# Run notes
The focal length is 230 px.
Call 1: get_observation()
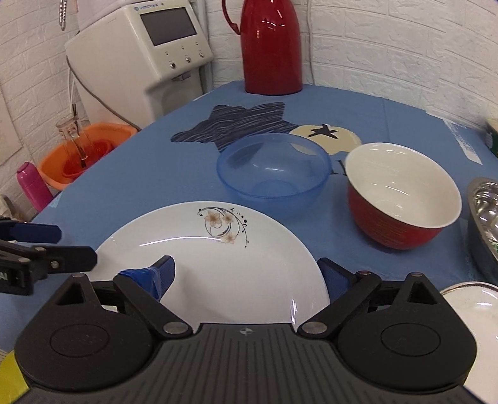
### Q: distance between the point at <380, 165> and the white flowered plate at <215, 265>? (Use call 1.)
171 mm

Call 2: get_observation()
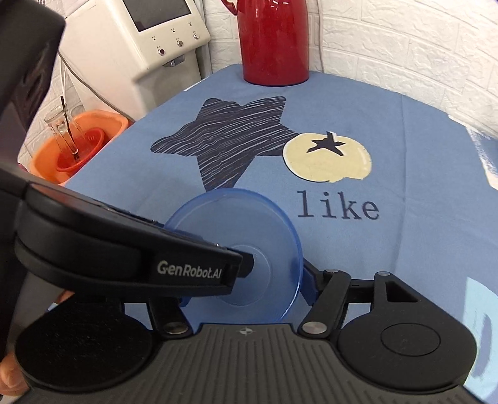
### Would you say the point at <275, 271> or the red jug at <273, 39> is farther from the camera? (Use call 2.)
The red jug at <273, 39>

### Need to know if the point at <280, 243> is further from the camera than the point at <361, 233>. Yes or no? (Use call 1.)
No

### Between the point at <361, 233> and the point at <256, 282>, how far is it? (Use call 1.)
109 mm

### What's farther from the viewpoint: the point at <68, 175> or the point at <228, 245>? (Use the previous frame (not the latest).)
The point at <68, 175>

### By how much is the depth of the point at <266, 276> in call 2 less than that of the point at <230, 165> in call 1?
91 mm

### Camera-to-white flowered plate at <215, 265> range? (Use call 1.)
157 mm

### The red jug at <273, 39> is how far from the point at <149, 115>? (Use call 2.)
259 mm

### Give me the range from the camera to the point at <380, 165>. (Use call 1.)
198 mm

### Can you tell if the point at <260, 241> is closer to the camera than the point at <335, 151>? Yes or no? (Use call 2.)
Yes

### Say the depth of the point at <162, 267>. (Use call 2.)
63 mm

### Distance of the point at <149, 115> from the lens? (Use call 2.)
374 mm

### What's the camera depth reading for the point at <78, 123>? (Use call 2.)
560 mm

